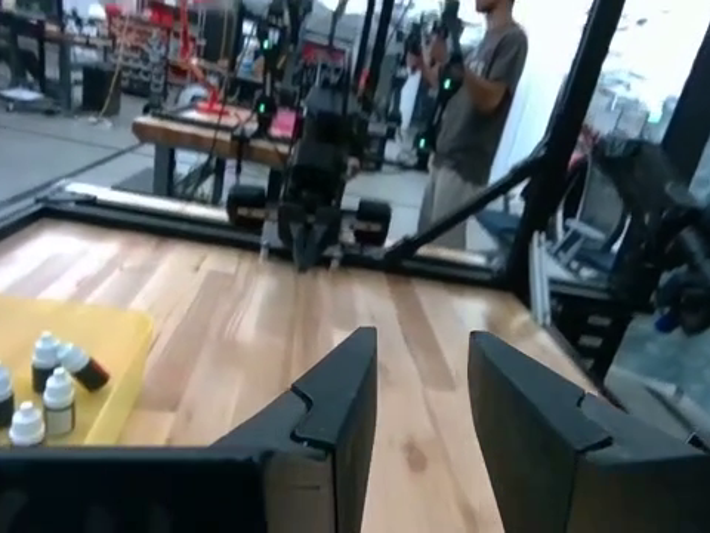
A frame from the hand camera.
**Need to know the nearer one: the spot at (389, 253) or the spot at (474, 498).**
The spot at (474, 498)

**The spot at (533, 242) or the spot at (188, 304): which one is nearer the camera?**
The spot at (188, 304)

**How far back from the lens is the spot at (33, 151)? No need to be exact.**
About 325 centimetres

